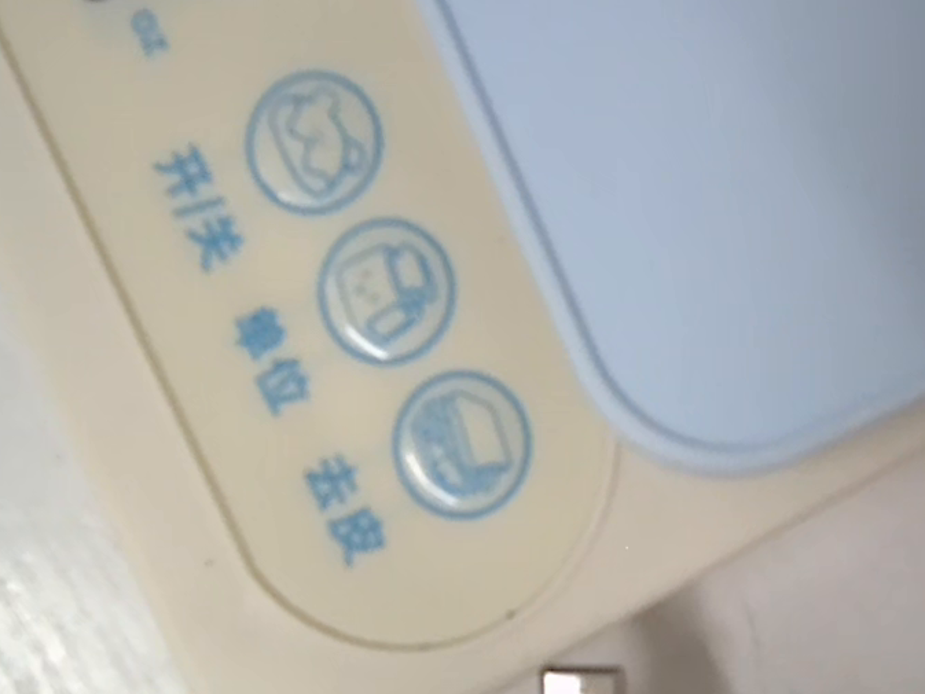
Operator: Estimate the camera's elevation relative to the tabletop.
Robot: It's 10.2 cm up.
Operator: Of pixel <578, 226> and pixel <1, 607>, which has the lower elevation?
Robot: Pixel <1, 607> is lower.
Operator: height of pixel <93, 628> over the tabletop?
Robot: Its height is 0.0 cm.
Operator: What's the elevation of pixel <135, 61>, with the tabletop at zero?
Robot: It's 1.5 cm up.
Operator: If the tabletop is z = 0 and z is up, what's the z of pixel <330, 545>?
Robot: Its height is 1.6 cm.
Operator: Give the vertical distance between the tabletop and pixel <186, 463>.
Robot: It's 1.5 cm up.
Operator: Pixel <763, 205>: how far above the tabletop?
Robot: Its height is 2.8 cm.
